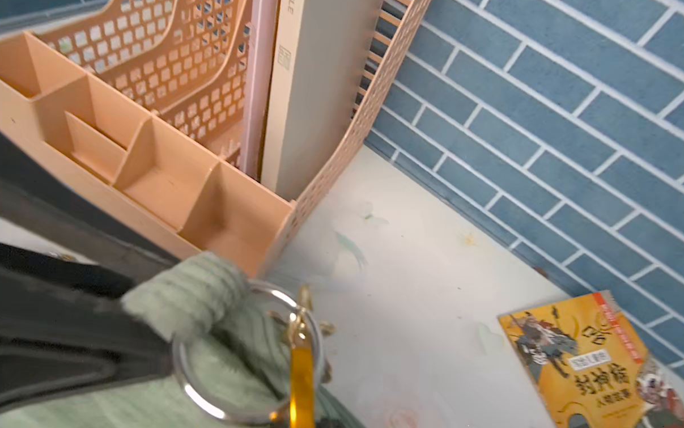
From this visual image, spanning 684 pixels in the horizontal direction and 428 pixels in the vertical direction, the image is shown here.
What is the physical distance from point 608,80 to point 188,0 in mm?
479

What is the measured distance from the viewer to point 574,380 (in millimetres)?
473

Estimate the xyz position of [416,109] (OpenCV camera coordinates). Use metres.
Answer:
(0.104, -0.142, 0.575)

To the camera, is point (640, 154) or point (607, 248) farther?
point (607, 248)

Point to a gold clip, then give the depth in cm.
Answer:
(301, 413), 8.0 cm

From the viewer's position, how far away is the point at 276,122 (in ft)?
1.019

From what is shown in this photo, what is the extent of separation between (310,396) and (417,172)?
56.5 centimetres

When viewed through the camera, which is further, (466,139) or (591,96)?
(466,139)

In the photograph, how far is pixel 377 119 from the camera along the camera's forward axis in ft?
2.015

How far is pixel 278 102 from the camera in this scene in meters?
0.299

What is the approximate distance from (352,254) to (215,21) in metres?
0.338

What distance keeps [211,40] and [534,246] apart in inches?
20.98

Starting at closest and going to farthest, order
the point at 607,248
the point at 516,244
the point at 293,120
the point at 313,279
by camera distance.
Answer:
the point at 293,120 < the point at 313,279 < the point at 607,248 < the point at 516,244

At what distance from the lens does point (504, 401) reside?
1.419ft

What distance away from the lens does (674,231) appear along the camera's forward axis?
492 mm

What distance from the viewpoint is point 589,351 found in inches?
19.73

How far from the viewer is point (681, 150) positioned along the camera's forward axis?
0.454m

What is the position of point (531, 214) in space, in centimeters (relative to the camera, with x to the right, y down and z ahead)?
(26.1, 0.1, 57.2)
